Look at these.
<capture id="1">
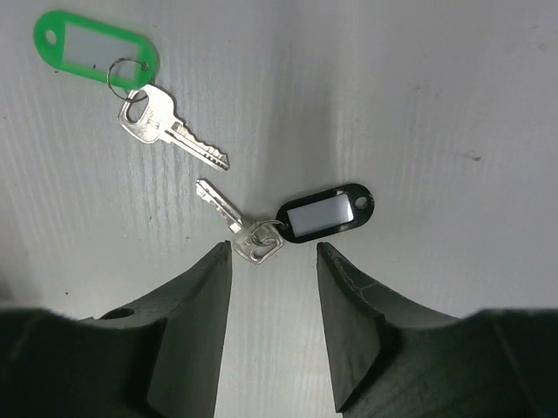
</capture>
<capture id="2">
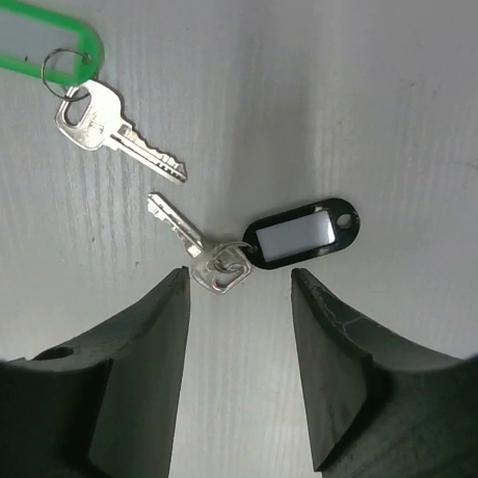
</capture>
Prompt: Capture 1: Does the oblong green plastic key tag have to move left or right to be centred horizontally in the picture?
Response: Right.

